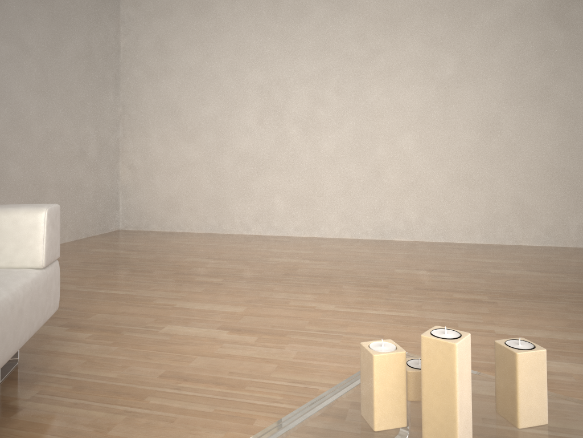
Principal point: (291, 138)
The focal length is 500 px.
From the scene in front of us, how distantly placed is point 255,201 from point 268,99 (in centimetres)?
98

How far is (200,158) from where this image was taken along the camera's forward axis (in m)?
4.93

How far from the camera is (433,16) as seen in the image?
4.38 m

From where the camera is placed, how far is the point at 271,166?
186 inches

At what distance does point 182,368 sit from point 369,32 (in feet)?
11.3

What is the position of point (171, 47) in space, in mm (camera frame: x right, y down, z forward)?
(-1215, -932, 5054)

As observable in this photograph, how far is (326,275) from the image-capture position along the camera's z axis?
123 inches

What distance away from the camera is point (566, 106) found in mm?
4080

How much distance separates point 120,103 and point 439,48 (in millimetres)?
3205

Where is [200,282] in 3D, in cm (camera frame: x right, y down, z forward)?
(-54, 85, 298)

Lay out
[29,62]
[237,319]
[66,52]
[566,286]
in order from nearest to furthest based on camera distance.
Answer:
[237,319] < [566,286] < [29,62] < [66,52]

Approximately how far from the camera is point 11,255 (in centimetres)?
164

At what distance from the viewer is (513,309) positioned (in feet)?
7.91

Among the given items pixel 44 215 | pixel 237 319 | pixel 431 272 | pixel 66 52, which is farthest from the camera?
pixel 66 52

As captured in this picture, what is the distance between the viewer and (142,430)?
1.36 m

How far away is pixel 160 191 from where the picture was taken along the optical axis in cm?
504

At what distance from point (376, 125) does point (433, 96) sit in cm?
56

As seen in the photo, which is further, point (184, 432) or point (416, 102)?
point (416, 102)

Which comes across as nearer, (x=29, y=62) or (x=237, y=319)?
(x=237, y=319)

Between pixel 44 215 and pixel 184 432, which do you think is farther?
pixel 44 215

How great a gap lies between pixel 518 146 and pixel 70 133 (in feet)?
12.8

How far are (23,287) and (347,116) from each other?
341 centimetres

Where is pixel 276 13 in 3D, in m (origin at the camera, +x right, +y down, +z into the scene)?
(-0.14, -1.20, 4.77)
